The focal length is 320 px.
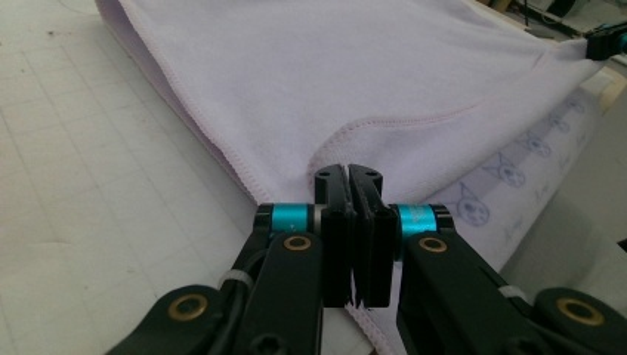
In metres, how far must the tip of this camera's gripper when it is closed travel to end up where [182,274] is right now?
0.07

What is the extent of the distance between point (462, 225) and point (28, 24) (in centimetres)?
29.3

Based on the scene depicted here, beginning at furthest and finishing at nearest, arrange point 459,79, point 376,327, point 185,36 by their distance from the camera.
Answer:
point 459,79 > point 185,36 > point 376,327

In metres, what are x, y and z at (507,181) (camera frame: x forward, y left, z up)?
(0.202, -0.123, -0.002)

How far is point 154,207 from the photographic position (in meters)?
0.14

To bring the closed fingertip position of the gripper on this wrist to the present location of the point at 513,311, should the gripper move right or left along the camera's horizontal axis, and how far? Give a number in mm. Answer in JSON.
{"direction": "right", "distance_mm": 23}

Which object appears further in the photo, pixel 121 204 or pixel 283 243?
pixel 121 204

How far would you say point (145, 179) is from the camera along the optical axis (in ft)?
0.49

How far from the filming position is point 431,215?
8.3 centimetres

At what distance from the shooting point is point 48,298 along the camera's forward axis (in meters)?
0.11

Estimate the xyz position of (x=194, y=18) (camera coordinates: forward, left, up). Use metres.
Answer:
(0.239, 0.090, 0.119)

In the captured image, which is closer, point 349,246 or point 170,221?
point 349,246

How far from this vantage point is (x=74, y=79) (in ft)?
0.60

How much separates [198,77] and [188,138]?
0.165 feet

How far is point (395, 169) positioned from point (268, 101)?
89mm

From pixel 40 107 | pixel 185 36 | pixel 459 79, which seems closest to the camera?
pixel 40 107

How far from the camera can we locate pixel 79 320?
4.18 inches

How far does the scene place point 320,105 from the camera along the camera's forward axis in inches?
8.18

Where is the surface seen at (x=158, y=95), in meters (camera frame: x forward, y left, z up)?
(0.188, 0.091, 0.048)

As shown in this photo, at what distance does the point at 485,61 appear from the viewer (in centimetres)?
30.6

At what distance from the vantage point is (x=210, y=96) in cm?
19.0

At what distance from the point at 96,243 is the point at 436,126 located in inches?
7.37

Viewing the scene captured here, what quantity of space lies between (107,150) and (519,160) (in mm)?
251

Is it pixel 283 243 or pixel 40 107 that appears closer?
pixel 283 243

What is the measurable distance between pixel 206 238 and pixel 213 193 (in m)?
0.03

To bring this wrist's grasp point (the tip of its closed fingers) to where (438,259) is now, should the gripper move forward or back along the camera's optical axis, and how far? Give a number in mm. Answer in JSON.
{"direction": "back", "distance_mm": 47}

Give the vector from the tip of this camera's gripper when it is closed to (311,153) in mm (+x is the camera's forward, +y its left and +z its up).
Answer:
(63, 11, 21)
